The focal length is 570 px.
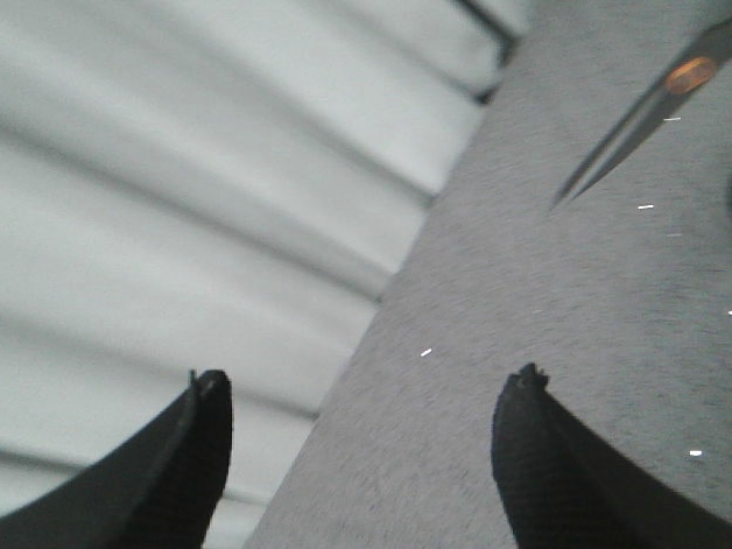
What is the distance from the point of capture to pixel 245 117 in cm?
54.0

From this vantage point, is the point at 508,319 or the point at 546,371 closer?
the point at 546,371

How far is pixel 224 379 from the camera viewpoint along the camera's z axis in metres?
0.11

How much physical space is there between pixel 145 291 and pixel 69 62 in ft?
0.68

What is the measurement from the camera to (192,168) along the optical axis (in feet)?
1.73

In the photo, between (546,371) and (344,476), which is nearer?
(546,371)

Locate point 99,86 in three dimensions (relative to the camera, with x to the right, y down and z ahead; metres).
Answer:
(-0.215, -0.152, 0.462)

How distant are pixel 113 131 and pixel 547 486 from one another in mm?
487

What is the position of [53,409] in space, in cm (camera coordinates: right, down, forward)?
(-27.4, 11.8, 51.3)

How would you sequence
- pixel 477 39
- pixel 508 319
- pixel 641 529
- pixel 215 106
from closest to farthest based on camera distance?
pixel 641 529, pixel 215 106, pixel 508 319, pixel 477 39

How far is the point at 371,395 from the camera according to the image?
63.7 centimetres

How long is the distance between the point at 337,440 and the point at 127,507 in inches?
23.42

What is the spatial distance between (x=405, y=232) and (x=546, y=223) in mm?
173

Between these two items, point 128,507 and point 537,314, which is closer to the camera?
point 128,507

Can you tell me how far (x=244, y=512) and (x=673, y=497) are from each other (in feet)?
2.14

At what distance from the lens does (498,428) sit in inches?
4.45

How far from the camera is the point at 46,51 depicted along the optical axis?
0.44 m

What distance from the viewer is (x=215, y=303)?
57.7 centimetres

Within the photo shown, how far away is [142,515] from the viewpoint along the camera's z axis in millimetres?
71

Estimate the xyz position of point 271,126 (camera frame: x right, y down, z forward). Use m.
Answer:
(-0.094, -0.146, 0.560)

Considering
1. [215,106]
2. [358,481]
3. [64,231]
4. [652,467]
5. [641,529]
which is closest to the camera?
[641,529]

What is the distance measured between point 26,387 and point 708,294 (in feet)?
1.84

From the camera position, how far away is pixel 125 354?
1.837 ft
